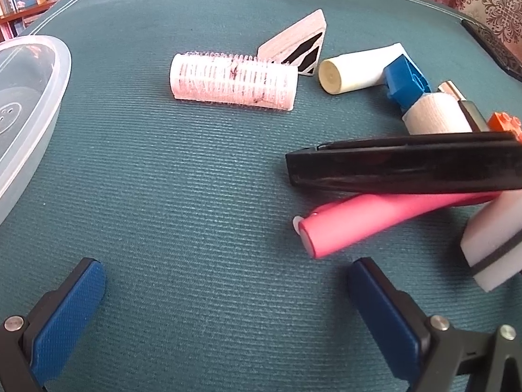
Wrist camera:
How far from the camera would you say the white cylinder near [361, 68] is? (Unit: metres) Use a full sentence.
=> From where the picture was taken, the white cylinder near [361, 68] is about 0.16 metres away.
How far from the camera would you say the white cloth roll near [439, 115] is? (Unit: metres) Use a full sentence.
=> From where the picture was taken, the white cloth roll near [439, 115] is about 0.13 metres away.
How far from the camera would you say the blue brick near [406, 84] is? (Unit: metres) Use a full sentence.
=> From where the picture was taken, the blue brick near [406, 84] is about 0.14 metres away.
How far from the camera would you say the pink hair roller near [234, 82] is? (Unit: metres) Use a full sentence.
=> From where the picture was taken, the pink hair roller near [234, 82] is about 0.15 metres away.
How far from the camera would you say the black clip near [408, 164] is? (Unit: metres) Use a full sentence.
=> From where the picture was taken, the black clip near [408, 164] is about 0.09 metres away.
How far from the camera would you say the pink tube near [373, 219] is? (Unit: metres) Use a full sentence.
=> From where the picture was taken, the pink tube near [373, 219] is about 0.10 metres away.
